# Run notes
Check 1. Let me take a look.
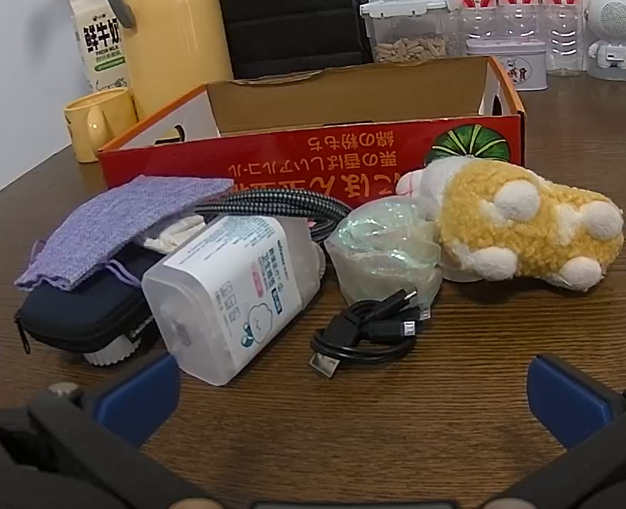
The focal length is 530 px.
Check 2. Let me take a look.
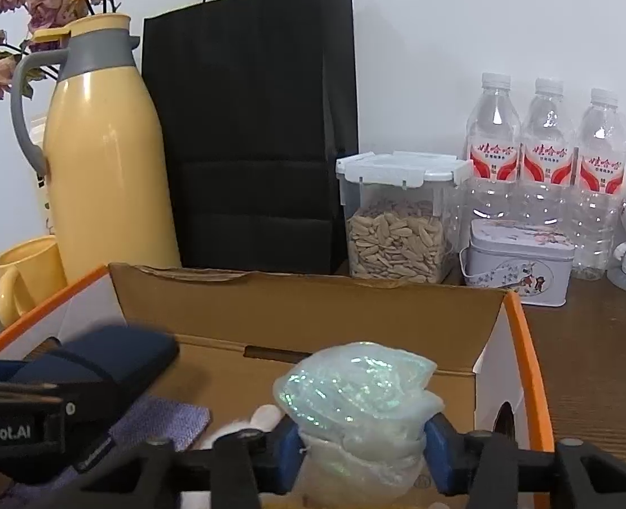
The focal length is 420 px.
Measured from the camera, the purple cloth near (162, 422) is 244 mm away.
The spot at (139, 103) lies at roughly 388 mm from the camera.
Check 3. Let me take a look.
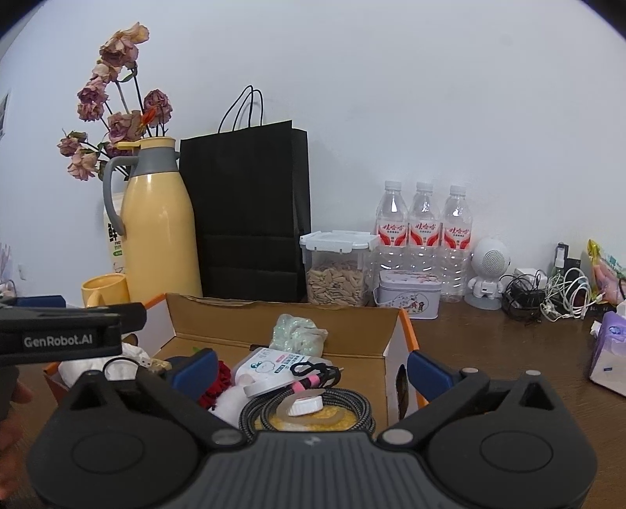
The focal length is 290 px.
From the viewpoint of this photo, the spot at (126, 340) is 304 mm away.
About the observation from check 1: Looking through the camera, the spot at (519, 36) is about 665 mm away.
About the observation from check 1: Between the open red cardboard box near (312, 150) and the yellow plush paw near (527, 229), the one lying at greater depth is the open red cardboard box.
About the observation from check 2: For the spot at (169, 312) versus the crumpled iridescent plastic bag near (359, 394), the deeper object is the spot at (169, 312).
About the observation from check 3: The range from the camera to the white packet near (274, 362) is 276 mm.
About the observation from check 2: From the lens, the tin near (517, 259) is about 366 mm away.
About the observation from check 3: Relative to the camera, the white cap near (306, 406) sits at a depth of 186 mm.
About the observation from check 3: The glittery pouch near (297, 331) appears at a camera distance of 321 mm.
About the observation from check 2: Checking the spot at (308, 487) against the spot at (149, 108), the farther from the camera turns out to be the spot at (149, 108).
